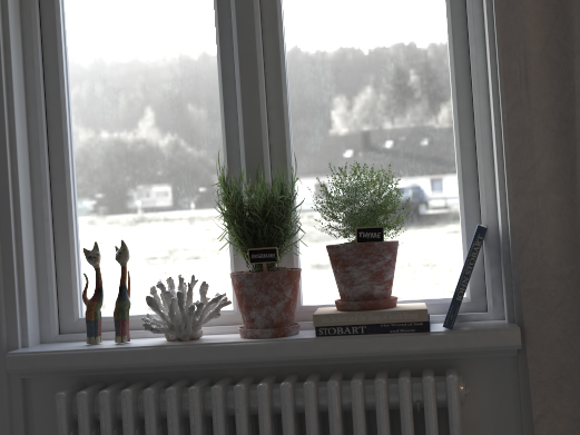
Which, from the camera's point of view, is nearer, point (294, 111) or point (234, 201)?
point (234, 201)

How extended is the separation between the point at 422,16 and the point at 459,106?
22cm

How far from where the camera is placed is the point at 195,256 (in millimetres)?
2269

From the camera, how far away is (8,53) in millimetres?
2204

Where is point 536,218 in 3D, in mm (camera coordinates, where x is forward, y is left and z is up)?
(1960, -487, -2)

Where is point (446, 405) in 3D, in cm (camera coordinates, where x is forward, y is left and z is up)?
(199, -32, -38)

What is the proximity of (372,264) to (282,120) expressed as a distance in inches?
16.1

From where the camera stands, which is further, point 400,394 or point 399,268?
point 399,268

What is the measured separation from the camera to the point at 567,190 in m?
1.95

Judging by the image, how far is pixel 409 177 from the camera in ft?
7.24

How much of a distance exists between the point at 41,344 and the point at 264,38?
86 centimetres

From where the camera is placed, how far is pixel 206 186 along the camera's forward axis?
7.43 ft

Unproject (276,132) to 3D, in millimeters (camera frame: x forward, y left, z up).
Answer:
(2221, 30, 190)

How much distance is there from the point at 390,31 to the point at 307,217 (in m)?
0.46

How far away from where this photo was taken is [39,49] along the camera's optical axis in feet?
7.47

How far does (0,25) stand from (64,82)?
0.19 m

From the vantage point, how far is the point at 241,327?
7.03 feet

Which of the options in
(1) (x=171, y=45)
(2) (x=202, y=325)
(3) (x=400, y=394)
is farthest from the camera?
(1) (x=171, y=45)

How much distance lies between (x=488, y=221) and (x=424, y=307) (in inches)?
10.0

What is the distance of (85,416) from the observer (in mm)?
2041

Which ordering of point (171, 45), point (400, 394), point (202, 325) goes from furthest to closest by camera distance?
point (171, 45) > point (202, 325) > point (400, 394)

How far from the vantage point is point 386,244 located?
2.04 metres
